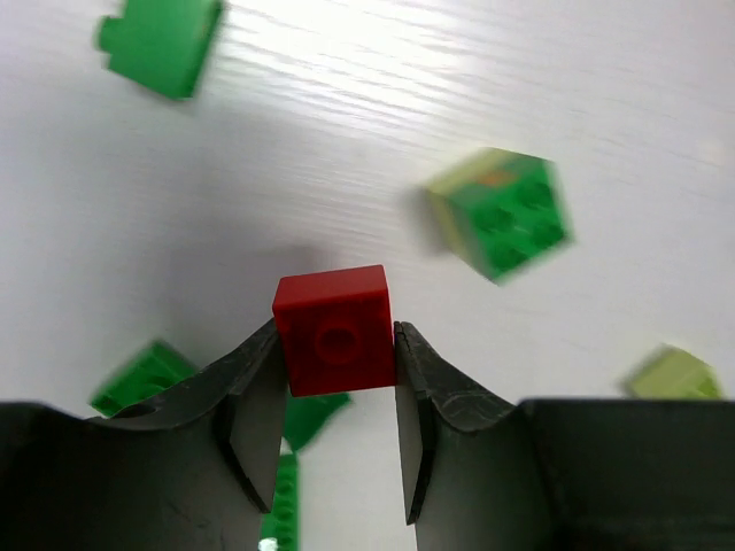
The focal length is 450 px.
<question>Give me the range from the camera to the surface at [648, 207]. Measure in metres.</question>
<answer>Roughly 0.207 m.</answer>
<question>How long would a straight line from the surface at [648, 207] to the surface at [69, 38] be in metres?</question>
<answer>~0.236 m</answer>
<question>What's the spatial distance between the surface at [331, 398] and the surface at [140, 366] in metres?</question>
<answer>approx 0.075 m</answer>
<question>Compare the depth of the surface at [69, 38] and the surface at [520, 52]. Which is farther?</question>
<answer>It's the surface at [520, 52].</answer>
